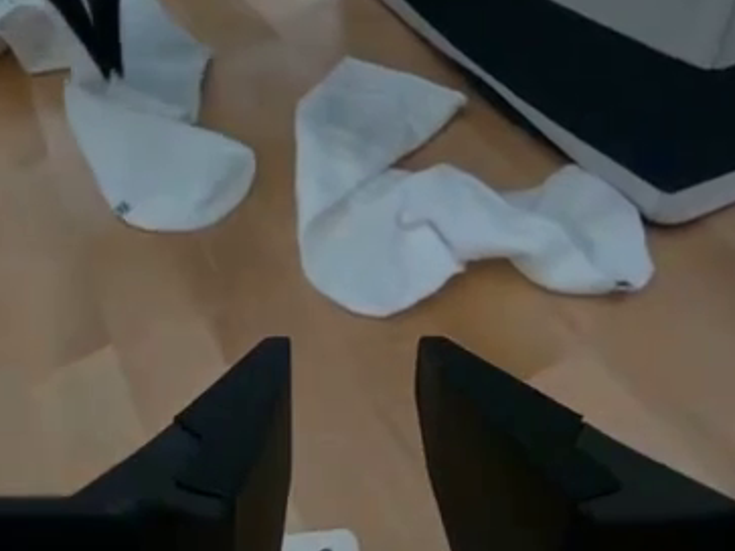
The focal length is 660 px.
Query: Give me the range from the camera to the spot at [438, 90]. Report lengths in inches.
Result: 15.2 in
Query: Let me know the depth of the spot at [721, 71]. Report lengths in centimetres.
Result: 23.6 cm
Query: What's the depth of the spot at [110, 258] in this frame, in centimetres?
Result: 33.9 cm
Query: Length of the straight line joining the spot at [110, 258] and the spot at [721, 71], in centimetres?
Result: 28.5 cm
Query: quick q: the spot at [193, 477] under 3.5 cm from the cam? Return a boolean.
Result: false
